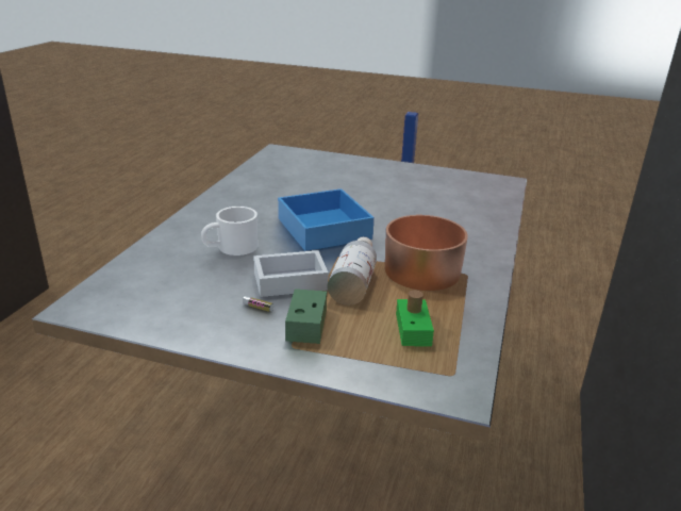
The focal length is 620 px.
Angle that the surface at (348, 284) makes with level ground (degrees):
90 degrees
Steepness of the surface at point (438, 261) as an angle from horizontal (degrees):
88 degrees
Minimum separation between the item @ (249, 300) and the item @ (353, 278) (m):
0.090 meters
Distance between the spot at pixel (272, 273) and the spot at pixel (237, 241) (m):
0.101 meters
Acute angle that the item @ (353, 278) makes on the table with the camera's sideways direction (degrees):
78 degrees
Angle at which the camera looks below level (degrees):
28 degrees
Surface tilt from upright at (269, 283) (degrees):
2 degrees
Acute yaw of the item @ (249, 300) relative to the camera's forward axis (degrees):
67 degrees
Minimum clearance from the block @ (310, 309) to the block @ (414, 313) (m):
0.110 meters
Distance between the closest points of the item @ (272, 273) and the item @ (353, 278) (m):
0.007 meters
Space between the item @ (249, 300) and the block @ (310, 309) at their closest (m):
0.032 meters
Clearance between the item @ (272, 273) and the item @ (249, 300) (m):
0.021 meters
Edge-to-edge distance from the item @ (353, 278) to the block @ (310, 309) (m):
0.023 meters
